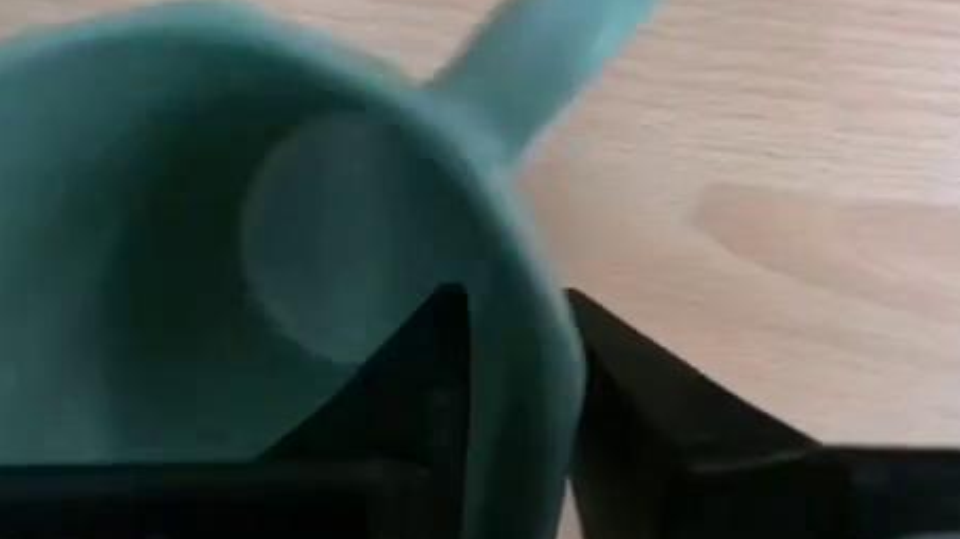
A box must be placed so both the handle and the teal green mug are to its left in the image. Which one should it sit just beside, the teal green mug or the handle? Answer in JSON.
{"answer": "the handle"}
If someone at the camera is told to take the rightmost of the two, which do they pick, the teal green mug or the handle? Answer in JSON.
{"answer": "the handle"}
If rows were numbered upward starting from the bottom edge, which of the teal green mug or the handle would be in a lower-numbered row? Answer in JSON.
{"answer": "the teal green mug"}
